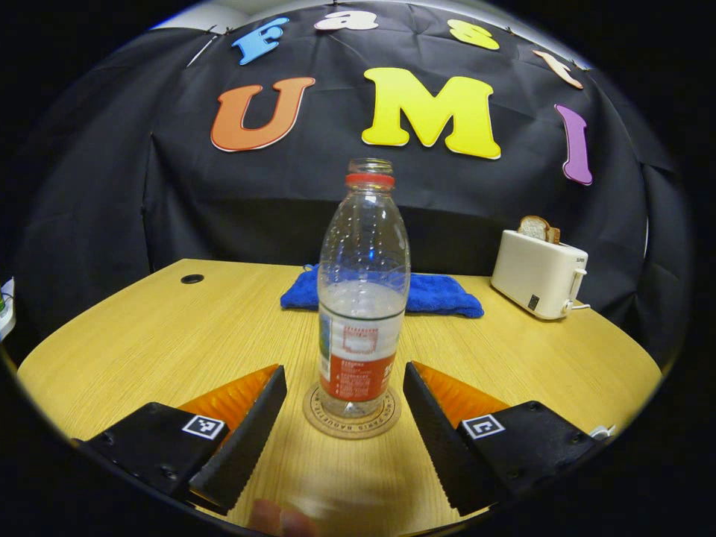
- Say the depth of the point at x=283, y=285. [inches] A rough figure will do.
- 17 in
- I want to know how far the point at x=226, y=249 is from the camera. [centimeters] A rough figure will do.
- 55 cm
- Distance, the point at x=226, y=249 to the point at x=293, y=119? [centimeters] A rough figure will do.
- 41 cm
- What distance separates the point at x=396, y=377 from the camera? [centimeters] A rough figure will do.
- 22 cm
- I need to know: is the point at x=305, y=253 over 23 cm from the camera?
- Yes
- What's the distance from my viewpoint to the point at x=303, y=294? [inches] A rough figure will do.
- 14 in
